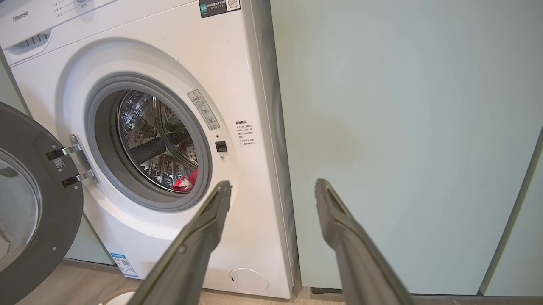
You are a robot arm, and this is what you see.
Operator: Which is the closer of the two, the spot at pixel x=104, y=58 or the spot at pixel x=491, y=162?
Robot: the spot at pixel x=491, y=162
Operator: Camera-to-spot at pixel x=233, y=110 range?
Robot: Its depth is about 14.8 inches.
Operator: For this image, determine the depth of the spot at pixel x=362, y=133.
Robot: 14.1 inches or so.
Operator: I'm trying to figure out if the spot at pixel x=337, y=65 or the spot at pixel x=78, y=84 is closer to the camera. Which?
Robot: The spot at pixel x=337, y=65.
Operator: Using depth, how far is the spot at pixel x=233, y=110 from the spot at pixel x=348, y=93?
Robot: Roughly 7.9 inches in a straight line.
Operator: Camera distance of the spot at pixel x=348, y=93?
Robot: Looks like 13.3 inches.
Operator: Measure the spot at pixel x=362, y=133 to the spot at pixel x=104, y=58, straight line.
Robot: I get 20.4 inches.
